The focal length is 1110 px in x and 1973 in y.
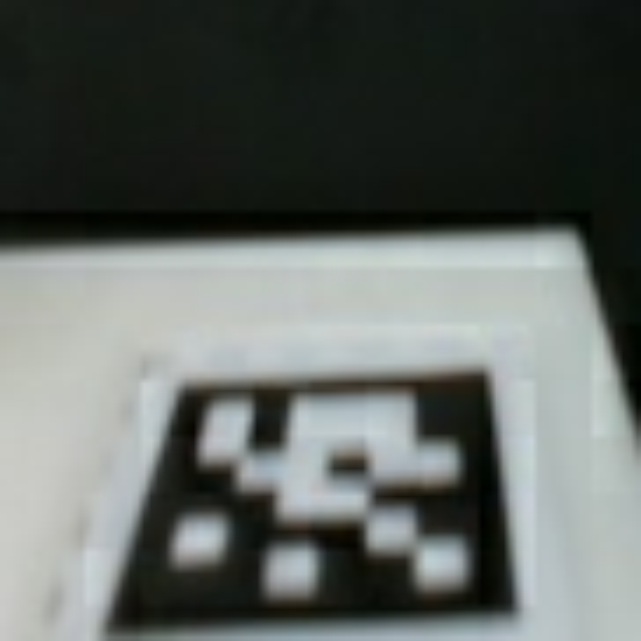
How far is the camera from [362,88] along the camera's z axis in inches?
3.64

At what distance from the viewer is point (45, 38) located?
0.310 ft

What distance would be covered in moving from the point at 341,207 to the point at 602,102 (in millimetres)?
23

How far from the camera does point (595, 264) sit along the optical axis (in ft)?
0.31

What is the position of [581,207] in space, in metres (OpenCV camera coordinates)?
(0.022, -0.005, 0.092)

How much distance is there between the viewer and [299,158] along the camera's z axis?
0.09 metres

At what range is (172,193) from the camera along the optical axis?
3.77 inches

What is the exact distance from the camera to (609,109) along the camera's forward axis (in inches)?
3.57

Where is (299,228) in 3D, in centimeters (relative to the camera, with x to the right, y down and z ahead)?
(-0.2, -0.4, 9.5)

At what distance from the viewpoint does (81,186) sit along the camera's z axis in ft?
0.32

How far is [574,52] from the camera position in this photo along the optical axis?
3.55 inches

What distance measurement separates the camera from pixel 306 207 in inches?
3.74

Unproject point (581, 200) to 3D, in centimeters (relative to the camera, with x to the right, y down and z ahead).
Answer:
(2.2, -0.6, 9.2)
